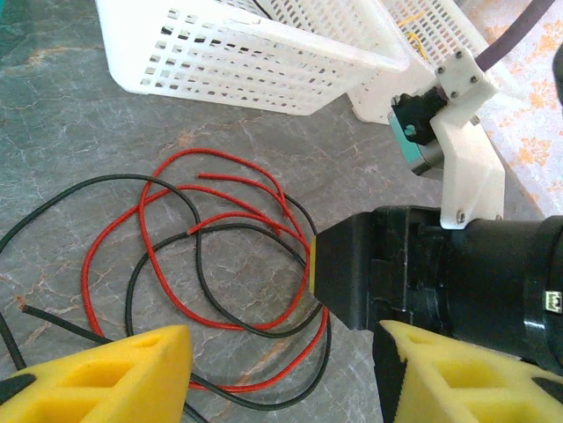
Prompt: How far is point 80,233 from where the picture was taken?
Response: 7.8 in.

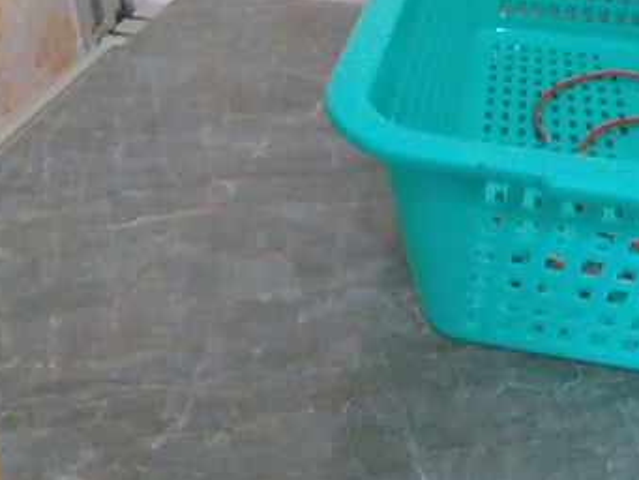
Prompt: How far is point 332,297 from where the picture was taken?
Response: 11.7 in.

